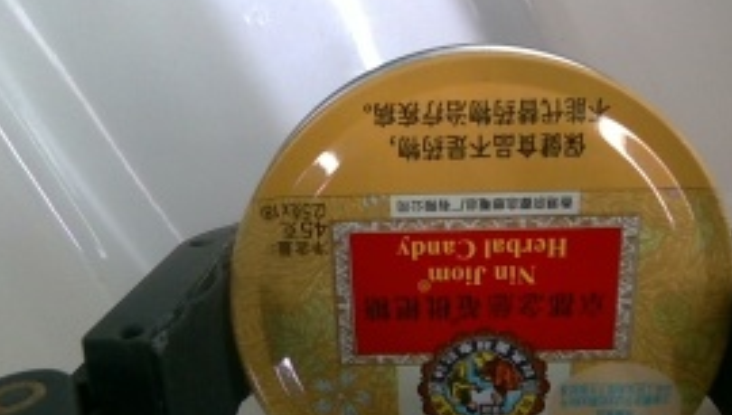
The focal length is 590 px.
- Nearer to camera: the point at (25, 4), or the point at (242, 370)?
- The point at (242, 370).
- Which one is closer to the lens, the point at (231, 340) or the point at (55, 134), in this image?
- The point at (231, 340).
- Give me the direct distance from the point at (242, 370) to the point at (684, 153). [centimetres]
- 6.9 cm.
